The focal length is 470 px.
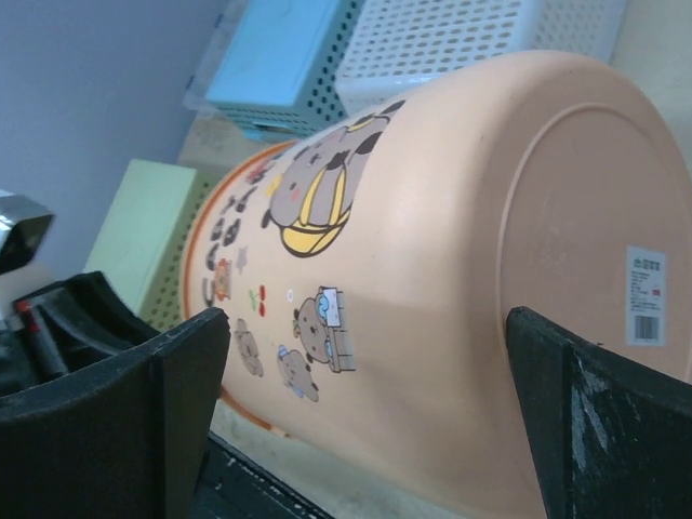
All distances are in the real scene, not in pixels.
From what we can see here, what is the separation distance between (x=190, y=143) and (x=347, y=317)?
0.750 m

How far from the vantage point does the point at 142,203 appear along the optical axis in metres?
0.676

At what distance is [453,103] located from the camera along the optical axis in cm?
14.7

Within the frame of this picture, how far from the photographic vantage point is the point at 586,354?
9.8cm

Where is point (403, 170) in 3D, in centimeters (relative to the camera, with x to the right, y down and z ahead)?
(1.8, -2.7, 14.2)

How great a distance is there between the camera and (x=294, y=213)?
179 millimetres

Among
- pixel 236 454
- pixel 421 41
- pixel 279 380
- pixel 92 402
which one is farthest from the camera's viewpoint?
pixel 236 454

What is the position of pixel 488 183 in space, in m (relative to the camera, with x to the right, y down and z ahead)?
(0.041, -0.022, 0.132)

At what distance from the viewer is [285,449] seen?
1.648ft

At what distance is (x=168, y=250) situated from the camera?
24.13 inches

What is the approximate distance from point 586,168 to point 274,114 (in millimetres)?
486

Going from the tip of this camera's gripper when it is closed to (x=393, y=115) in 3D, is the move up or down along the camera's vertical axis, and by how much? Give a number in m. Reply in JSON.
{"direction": "up", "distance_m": 0.068}

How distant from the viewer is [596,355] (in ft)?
0.318

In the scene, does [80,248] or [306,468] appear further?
[80,248]

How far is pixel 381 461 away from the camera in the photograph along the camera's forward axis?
15.6cm

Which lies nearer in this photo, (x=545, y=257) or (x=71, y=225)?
(x=545, y=257)

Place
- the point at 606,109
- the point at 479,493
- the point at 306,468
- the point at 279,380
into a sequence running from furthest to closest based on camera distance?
1. the point at 306,468
2. the point at 279,380
3. the point at 606,109
4. the point at 479,493

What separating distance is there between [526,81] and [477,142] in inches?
1.18

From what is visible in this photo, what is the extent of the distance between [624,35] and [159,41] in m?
0.720

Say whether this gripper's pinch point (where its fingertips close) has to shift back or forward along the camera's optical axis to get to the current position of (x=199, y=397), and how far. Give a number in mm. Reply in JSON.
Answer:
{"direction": "back", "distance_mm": 24}

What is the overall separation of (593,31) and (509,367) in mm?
387

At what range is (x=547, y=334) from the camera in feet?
0.373

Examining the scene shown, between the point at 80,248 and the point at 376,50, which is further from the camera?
the point at 80,248

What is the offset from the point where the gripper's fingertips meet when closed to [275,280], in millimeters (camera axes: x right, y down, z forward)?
(-33, -10, 30)

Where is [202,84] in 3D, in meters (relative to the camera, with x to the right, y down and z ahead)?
(-0.228, -0.279, 0.766)

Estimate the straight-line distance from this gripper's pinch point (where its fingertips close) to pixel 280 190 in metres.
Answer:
0.072

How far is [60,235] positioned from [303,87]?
0.485 meters
